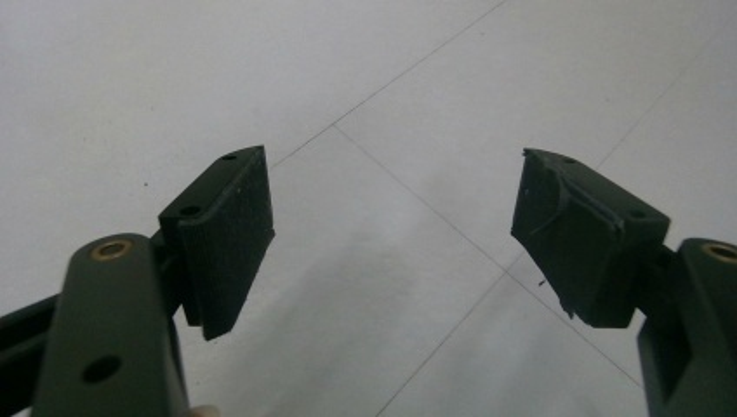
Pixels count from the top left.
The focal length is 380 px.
[request] Give me the range from the camera to the spot at pixel (503,391).
[reply] Looks like 0.116 m.
[request] Can you estimate how far the spot at pixel (435,324) is from the spot at pixel (503,391)?
[reply] The distance is about 0.028 m.
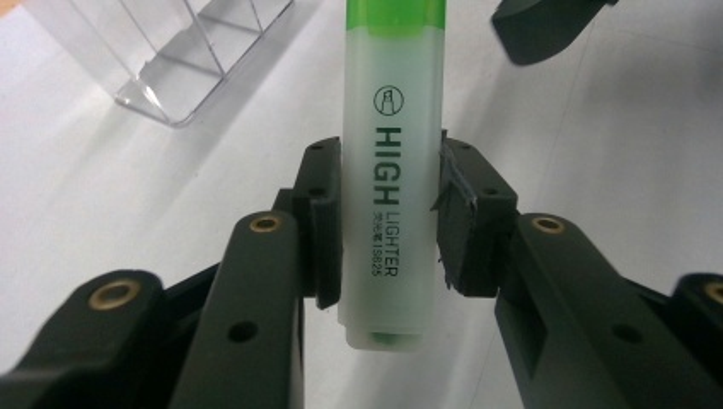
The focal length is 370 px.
[request] Give me the range from the camera to the spot at pixel (82,145).
[reply] Looks like 0.212 m.
[request] Can you estimate how far the spot at pixel (473,358) is from the spot at pixel (271,157)?
[reply] The distance is about 0.134 m.
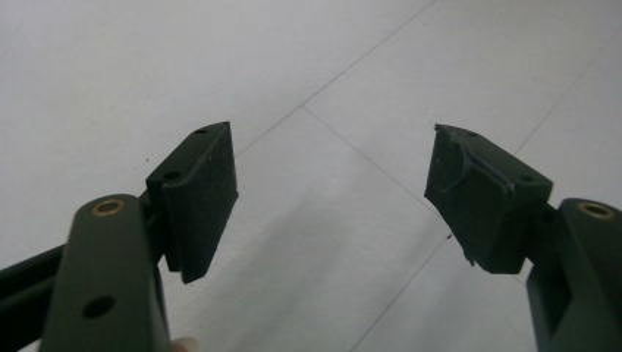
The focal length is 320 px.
[request] Give me the range from the camera to the spot at pixel (63,99).
[reply] Looks like 0.170 m.
[request] Can you estimate how far the spot at pixel (496,338) is from the spot at pixel (371,134)?
[reply] The distance is about 0.097 m.
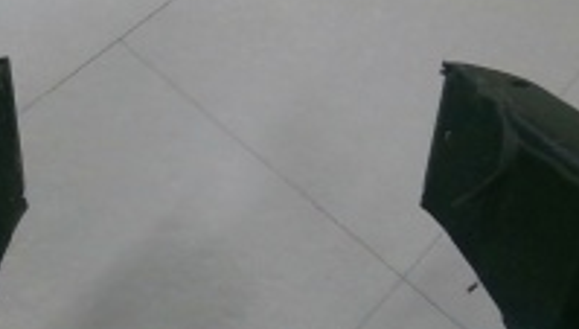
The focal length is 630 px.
[request] Give me the range from the camera to the spot at pixel (77,318).
[reply] Looks like 0.128 m.
[request] Can you estimate how far the spot at pixel (274,298) is from the spot at pixel (193,68)?
[reply] The distance is about 0.063 m.
